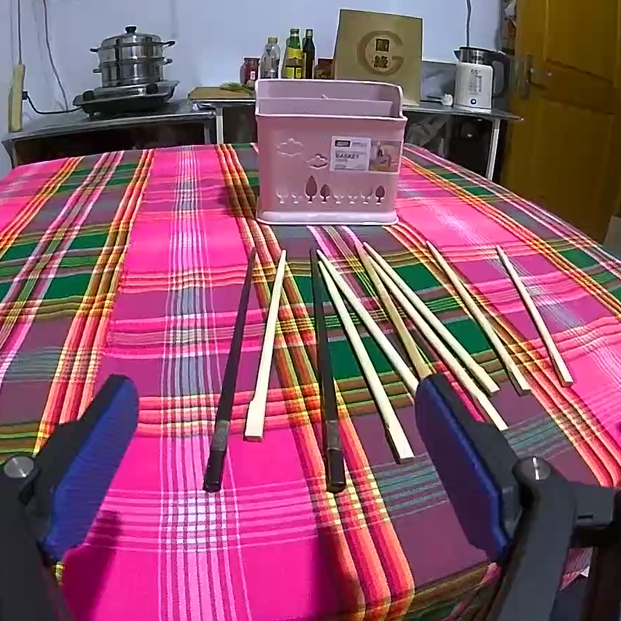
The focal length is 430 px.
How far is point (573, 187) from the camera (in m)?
1.586
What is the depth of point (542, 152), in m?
1.480
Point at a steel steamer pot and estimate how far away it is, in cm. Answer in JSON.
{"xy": [131, 62], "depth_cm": 128.3}
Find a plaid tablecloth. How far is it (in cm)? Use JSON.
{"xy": [155, 316], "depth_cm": 28.1}
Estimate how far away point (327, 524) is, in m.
0.151
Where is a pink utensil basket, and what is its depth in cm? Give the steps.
Pixel: (327, 151)
Opposite edges: (258, 152), (401, 152)
Span in pixels = 401 - 258 = 143 px
Real span ~ 13.8 cm
Depth = focal length * real span / span in pixels = 430 * 13.8 / 143 = 41.5 cm
